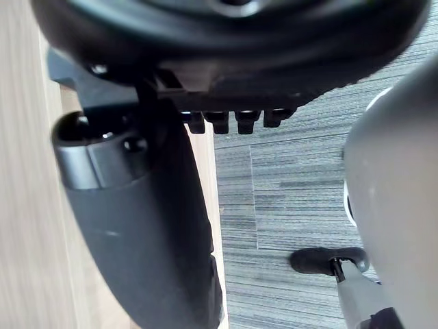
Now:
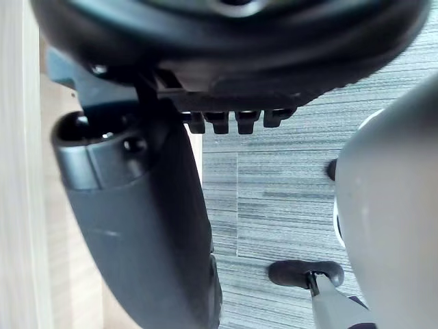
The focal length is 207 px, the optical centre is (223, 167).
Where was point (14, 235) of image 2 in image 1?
[45, 240]
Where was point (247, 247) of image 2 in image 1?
[267, 239]
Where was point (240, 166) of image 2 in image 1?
[254, 158]
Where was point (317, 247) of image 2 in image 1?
[340, 234]
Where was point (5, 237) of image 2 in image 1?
[36, 243]
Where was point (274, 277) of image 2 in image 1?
[296, 267]
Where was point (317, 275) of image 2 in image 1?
[342, 262]
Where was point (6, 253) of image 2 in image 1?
[38, 259]
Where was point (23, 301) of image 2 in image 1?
[59, 305]
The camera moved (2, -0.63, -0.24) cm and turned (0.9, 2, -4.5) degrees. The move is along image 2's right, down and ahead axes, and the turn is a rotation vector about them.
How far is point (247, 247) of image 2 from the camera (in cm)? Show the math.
In image 1: (267, 239)
Lens distortion: small
Without the rotation = (267, 239) rotated by (-0.9, -2, 4.5) degrees = (254, 245)
Disparity in x = 254 - 247 = 7 px, too small to triangulate
Depth by eye ≈ 62.5 cm
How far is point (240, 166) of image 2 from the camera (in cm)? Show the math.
In image 1: (254, 158)
Lens distortion: small
Without the rotation = (254, 158) rotated by (-0.9, -2, 4.5) degrees = (247, 163)
Disparity in x = 247 - 240 = 7 px, too small to triangulate
Depth by eye ≈ 62.2 cm
